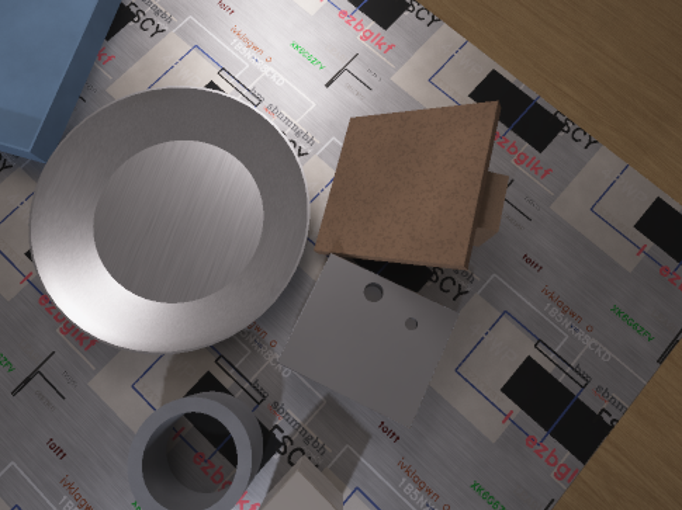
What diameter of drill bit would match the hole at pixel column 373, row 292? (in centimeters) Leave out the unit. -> 1.8
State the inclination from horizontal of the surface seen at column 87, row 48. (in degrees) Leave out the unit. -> 90
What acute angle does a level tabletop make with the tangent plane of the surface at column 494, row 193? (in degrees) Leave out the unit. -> 0
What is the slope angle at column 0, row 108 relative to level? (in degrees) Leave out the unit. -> 0
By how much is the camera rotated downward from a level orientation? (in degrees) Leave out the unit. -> 78
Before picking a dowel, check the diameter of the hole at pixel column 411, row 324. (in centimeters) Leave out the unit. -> 1.1
